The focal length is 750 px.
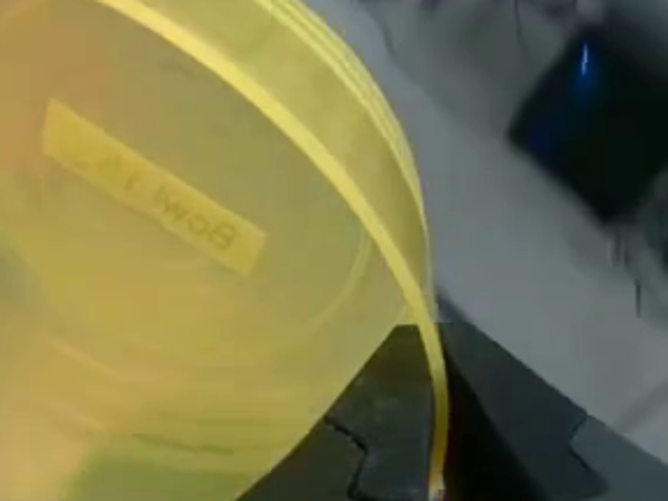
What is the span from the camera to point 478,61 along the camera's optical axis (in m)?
2.690

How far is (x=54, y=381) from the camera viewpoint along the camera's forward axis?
0.507 ft

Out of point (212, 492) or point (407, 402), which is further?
point (212, 492)

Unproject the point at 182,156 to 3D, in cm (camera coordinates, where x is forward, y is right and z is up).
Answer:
(14.3, -2.9, 1.8)

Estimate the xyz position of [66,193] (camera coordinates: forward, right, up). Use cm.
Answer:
(15.0, -5.3, 1.1)

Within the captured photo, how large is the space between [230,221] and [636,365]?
2.090m

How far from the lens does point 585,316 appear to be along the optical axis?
2.067m

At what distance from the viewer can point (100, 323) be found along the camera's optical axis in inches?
6.19

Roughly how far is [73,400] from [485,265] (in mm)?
1926

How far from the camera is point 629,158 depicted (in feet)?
7.220

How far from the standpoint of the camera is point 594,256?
225.5 cm

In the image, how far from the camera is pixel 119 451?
14.9cm

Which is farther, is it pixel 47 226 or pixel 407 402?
pixel 47 226

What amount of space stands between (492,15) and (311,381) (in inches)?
119.69

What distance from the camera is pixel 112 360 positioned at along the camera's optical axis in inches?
6.16

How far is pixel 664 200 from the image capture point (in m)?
2.319

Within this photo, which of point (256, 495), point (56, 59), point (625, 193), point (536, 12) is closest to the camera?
point (256, 495)

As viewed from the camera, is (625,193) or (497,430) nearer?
(497,430)

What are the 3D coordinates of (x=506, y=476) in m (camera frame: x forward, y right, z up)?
(0.068, 0.016, -0.020)

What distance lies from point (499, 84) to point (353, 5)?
0.586 m

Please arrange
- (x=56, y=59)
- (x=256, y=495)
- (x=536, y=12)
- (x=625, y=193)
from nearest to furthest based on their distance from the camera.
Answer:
(x=256, y=495), (x=56, y=59), (x=625, y=193), (x=536, y=12)

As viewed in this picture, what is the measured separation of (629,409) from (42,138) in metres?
1.993

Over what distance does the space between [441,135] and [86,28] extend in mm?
2238
